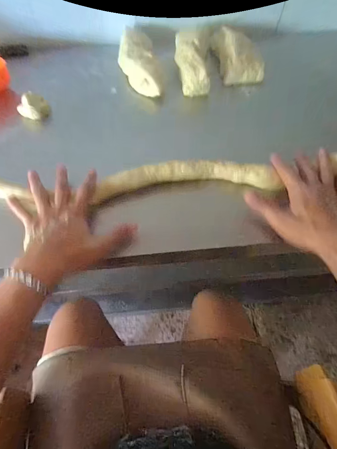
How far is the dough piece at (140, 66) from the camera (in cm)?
62.6
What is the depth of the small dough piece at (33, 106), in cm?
56.4
